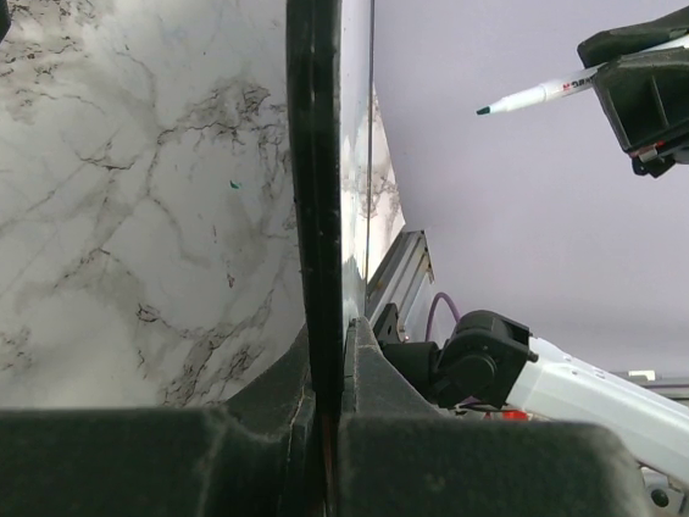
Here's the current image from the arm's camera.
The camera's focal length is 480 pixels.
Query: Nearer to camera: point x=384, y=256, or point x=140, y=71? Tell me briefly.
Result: That would be point x=140, y=71.
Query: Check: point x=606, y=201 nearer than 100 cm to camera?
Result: yes
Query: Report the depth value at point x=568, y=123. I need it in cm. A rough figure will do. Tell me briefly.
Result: Maybe 62 cm.
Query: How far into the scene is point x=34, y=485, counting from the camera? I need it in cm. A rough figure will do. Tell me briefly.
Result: 3 cm from the camera.
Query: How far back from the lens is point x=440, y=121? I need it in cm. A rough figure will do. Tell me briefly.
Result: I'd estimate 67 cm.
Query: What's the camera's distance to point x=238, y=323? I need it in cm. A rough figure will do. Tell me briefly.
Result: 29 cm or so.
